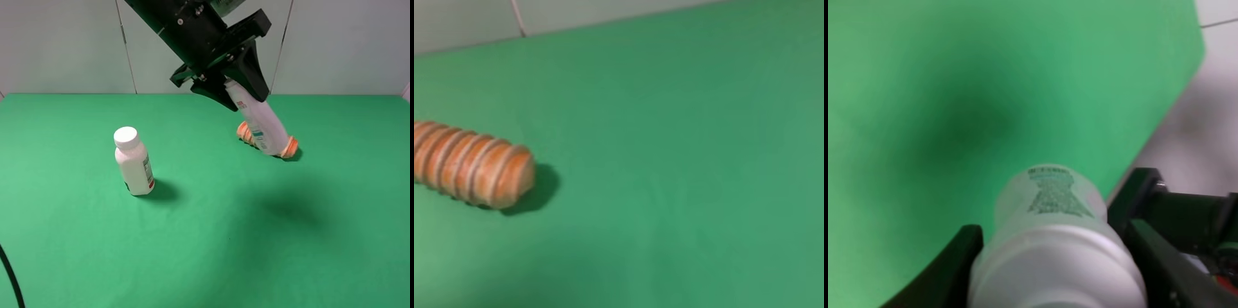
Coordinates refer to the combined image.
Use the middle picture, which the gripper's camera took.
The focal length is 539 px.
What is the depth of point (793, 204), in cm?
43.3
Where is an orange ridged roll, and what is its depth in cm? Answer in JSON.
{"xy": [459, 164], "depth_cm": 44.8}
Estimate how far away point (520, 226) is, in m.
0.45
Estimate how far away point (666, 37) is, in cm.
60.1
